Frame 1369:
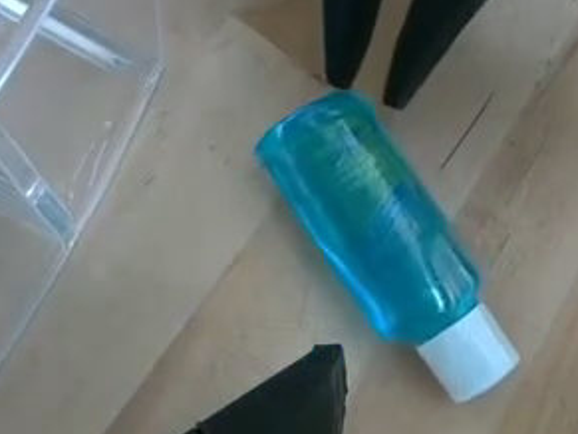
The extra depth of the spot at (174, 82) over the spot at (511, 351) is 1.1 inches.
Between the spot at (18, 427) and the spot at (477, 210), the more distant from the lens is the spot at (477, 210).
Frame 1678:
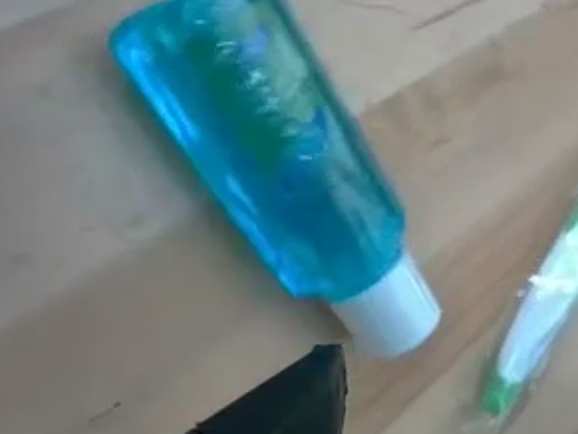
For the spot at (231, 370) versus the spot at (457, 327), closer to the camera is the spot at (231, 370).
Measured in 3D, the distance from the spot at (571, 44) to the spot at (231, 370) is 5.5 inches.
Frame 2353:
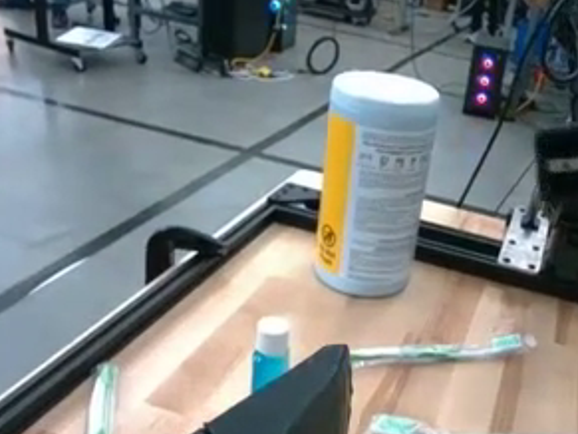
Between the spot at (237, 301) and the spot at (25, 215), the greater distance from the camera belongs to the spot at (25, 215).
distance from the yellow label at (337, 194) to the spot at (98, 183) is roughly 96.0 inches
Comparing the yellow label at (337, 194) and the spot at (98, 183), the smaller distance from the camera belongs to the yellow label at (337, 194).
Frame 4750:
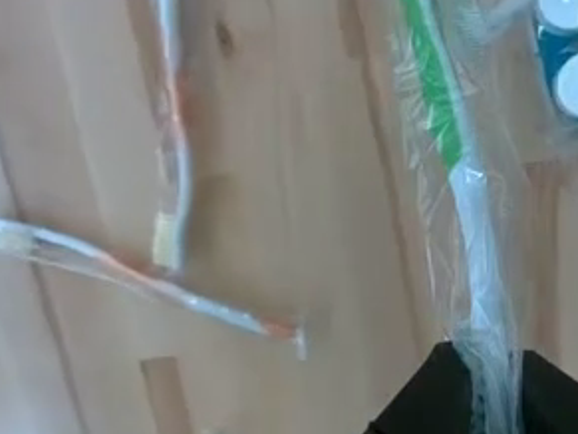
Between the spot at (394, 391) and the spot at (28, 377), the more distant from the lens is the spot at (28, 377).
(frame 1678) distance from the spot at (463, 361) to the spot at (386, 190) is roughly 2.6 inches
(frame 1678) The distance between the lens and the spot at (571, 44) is 7.5 inches.
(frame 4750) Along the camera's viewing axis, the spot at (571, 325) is 12.3 inches out.
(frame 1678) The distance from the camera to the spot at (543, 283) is 7.3 inches.
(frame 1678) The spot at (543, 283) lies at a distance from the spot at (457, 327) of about 1.2 inches.
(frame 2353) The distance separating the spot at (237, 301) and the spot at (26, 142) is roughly 113.1 inches.
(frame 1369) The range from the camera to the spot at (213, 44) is 7.9 inches.
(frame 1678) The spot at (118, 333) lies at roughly 5.7 inches from the camera.
